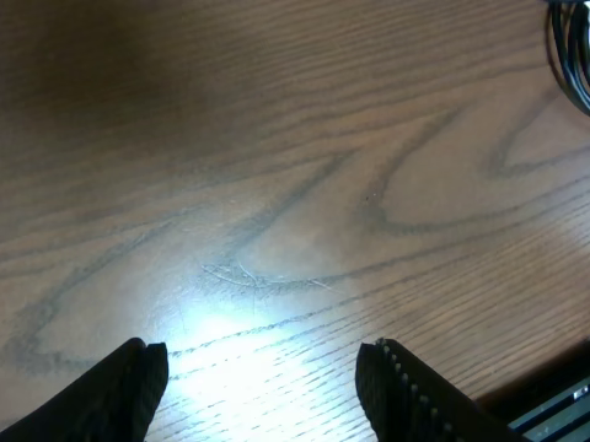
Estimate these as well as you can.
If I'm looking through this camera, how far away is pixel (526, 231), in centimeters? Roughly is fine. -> It's roughly 29 cm from the lens.
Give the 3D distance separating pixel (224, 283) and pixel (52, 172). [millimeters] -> It's about 107 mm.
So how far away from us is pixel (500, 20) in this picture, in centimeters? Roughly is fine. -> That's 27 cm.
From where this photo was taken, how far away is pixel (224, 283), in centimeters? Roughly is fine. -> I'd say 22 cm.
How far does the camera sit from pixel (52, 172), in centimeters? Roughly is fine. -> 19 cm from the camera.
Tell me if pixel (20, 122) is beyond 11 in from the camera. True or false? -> false
